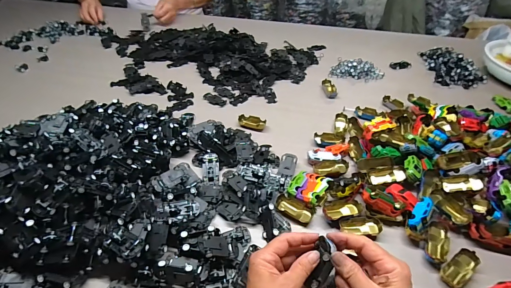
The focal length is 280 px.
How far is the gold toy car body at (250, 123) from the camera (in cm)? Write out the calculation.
Opposite edges: (237, 119), (265, 126)
Actual size ≈ 6.6 cm
Apparent size = √((265 − 237)² + (126 − 119)²) = 29 px
Distance from the camera = focal length × actual size / apparent size = 280 × 6.6 / 29 = 63.7 cm
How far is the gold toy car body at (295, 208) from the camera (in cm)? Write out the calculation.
Opposite edges: (276, 199), (312, 218)
Actual size ≈ 6.8 cm
Apparent size = √((312 − 276)² + (218 − 199)²) = 41 px
Distance from the camera = focal length × actual size / apparent size = 280 × 6.8 / 41 = 46.4 cm
